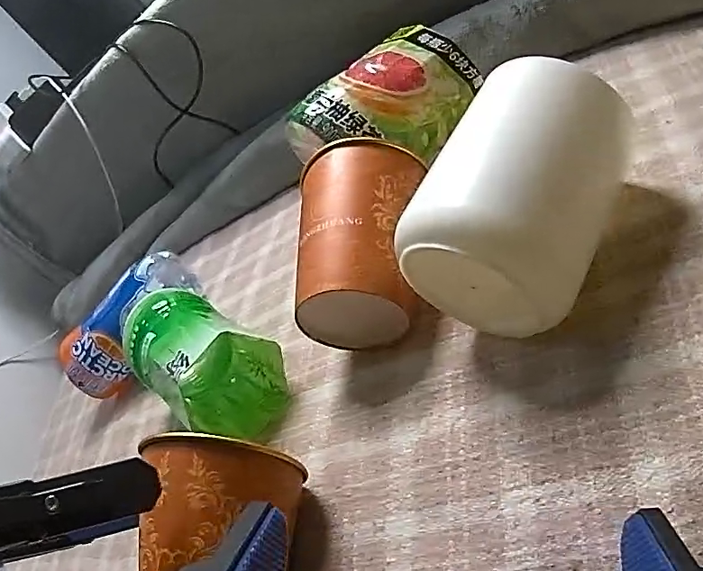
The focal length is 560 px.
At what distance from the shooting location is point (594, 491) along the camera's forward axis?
15.3 centimetres

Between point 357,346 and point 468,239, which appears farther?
point 357,346

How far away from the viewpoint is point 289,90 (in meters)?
0.449

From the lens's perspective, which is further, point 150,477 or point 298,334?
point 298,334

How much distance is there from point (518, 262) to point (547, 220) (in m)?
0.018

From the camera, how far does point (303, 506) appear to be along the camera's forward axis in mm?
230

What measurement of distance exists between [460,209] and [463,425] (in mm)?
82

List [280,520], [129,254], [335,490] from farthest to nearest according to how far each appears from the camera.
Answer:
[129,254]
[335,490]
[280,520]

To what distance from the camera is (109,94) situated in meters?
0.468

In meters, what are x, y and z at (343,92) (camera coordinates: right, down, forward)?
(-0.007, -0.106, 0.292)

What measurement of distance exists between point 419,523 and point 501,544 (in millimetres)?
35

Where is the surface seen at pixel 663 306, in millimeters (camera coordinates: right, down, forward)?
(112, 5, 178)

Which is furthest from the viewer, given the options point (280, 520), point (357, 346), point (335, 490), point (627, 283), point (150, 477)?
point (357, 346)

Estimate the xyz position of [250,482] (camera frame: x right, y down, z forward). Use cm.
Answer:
(-4.0, 7.2, 19.8)

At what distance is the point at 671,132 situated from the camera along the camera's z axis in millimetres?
232

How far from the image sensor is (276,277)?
0.383m

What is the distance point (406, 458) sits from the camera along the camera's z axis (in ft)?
0.691

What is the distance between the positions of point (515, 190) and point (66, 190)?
545mm

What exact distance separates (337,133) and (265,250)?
6.24 inches

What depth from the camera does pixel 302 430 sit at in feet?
0.862

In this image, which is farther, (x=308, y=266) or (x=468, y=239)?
(x=308, y=266)

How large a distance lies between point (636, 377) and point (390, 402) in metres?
0.106

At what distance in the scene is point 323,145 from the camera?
28.9cm
